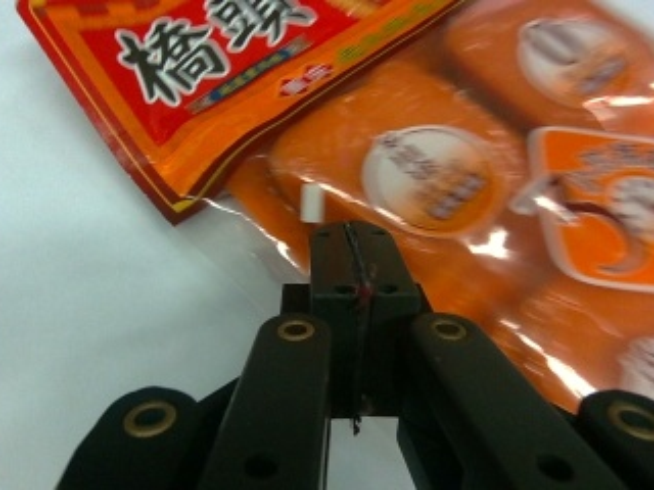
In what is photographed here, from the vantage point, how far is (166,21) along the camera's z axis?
0.139 metres

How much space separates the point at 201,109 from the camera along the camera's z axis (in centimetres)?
12.9

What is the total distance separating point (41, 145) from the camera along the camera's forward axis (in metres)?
0.131

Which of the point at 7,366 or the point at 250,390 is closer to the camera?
the point at 250,390

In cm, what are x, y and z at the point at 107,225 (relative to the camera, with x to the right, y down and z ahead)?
(-6.3, -0.6, 12.3)

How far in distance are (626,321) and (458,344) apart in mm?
51

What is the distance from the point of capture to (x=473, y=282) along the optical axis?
99mm

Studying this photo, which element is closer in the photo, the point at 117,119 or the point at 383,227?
the point at 383,227

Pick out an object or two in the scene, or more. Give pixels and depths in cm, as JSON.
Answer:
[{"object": "bag", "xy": [485, 174], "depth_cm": 10.6}]

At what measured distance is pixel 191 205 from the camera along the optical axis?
0.396 ft

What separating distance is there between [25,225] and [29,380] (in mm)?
44

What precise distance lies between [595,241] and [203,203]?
98 millimetres

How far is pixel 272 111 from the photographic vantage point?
0.131 meters

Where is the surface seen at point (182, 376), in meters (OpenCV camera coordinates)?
(-0.036, 0.033, 0.109)

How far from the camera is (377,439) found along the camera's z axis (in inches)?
3.89

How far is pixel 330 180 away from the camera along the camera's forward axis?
0.337 feet

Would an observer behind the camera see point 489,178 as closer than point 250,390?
No

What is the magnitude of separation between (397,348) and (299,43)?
103 millimetres
